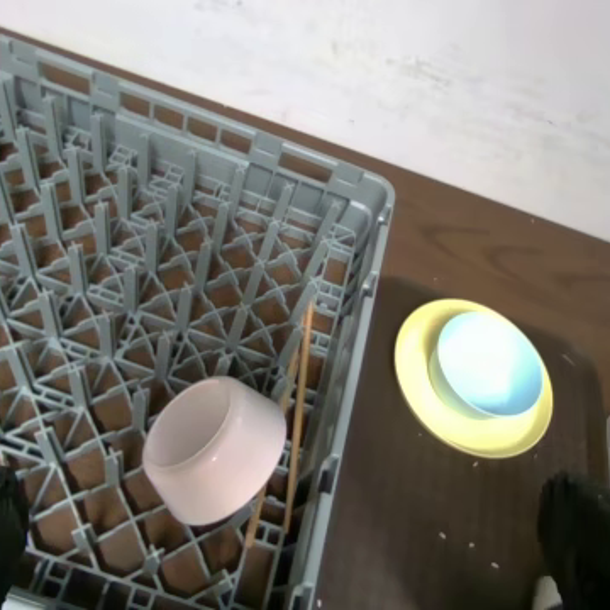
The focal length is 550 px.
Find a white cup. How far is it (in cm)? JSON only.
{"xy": [214, 443], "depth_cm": 39.6}
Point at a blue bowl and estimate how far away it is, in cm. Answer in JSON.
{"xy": [485, 358], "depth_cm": 61.1}
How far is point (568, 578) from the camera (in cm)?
8.7
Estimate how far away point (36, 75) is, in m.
0.626
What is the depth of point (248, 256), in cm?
62.9
